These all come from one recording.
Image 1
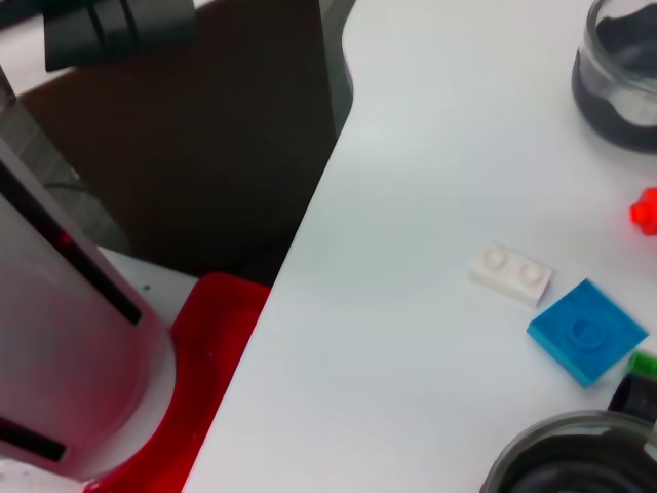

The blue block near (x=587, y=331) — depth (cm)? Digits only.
25.3
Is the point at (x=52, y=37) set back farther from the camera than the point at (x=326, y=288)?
Yep
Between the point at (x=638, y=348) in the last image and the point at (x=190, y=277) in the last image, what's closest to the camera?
point at (x=638, y=348) in the last image
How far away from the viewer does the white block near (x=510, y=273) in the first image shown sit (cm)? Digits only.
27.2
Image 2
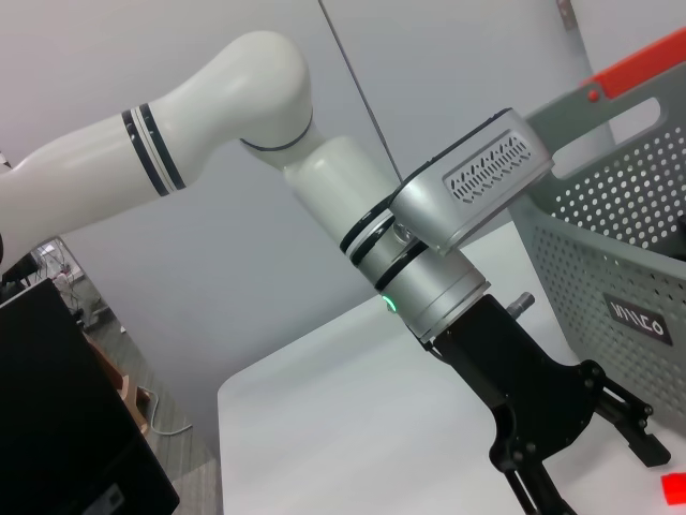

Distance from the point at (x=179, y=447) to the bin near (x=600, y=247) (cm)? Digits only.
211.0
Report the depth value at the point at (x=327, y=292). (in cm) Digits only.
84.2
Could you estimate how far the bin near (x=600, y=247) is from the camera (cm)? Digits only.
36.9
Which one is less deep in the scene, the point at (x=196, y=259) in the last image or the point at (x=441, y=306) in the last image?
point at (x=441, y=306) in the last image
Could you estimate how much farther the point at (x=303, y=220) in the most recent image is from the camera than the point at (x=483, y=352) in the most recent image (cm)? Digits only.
41.6
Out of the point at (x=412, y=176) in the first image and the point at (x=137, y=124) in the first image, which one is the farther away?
point at (x=137, y=124) in the first image
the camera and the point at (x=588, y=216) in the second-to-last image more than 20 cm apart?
Yep
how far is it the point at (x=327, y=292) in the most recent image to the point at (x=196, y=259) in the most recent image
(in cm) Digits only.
17.1
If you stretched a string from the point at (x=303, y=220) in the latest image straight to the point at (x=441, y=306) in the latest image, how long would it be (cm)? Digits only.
43.4
